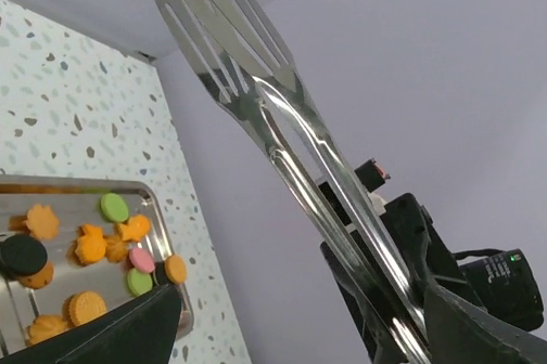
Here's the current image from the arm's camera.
Is the gripper currently to the right of the tray at [3, 307], so that it must move left? Reply YES or NO.
YES
How far ahead of the fingertips, along the approach axis, is the tray at [3, 307]? In metres, please. Use a full sentence.
The forward distance from the fingertips along the gripper's axis to the tray at [3, 307] is 0.142 m.
